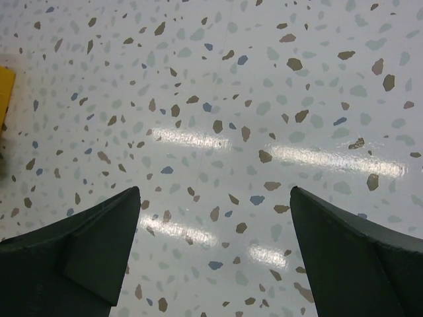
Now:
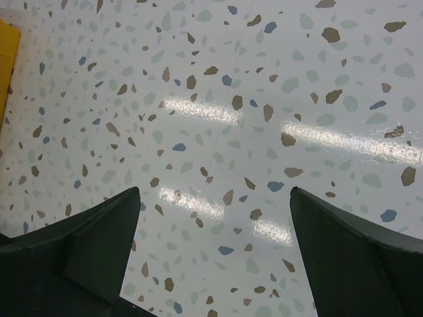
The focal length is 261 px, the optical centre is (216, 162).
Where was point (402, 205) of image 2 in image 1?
[370, 208]
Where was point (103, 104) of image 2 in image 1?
[94, 134]
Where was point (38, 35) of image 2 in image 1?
[32, 76]
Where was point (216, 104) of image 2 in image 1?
[199, 128]
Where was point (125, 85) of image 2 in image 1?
[114, 116]
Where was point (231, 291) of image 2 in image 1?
[223, 305]
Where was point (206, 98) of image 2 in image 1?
[189, 124]
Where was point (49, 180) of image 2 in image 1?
[42, 210]
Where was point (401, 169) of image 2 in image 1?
[366, 176]
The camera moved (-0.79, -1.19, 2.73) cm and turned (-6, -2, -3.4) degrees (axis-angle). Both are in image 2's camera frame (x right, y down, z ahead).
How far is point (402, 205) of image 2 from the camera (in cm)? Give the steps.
Same point in image 1: (370, 208)
Lens distortion: small
Without the rotation = (370, 208) rotated by (6, 2, 3.4) degrees = (378, 190)
Disparity in x = 378 - 402 = -24 px
Pixels from centre = 378 - 216 = 162 px
Depth = (focal length * move right - pixels from centre * move ahead) / disparity = (261 * (-0.79) - 162 * 2.73) / (-24) = (-206.19 - 442.26) / (-24) = -648.45 / (-24) = 27.0 cm
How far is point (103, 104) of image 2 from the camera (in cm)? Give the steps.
Same point in image 1: (94, 134)
Lens distortion: small
Without the rotation = (94, 134) rotated by (6, 2, 3.4) degrees = (106, 100)
Disparity in y = 100 - 104 = -4 px, too small to triangulate
Depth by eye ≈ 39.3 cm
